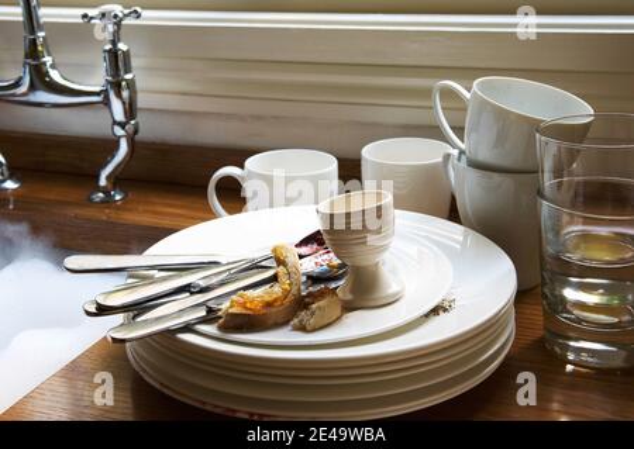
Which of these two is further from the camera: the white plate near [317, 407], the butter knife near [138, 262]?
butter knife
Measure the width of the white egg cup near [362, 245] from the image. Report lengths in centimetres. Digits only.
4.0
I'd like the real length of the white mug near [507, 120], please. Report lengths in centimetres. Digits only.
11.3
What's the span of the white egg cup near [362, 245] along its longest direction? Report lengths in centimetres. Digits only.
7.8
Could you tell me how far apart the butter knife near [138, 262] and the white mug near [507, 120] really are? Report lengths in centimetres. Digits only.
28.4
